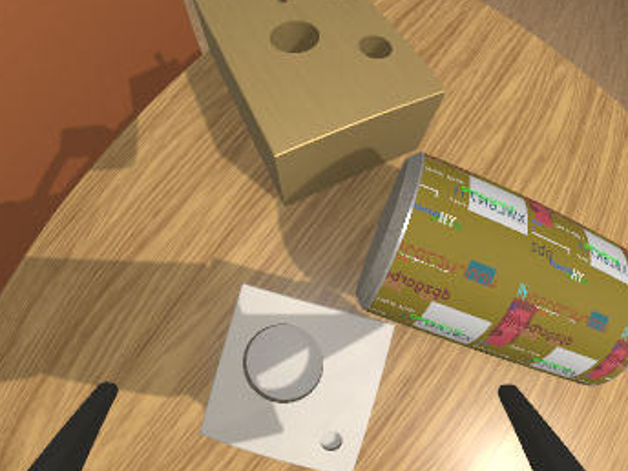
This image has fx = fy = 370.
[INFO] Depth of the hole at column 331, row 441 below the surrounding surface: 0.3 cm
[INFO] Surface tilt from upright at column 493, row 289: 61°
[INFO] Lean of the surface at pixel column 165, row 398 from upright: 90°
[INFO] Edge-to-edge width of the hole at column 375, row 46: 1.5 cm
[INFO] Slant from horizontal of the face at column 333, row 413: 0°
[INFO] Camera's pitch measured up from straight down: 16°
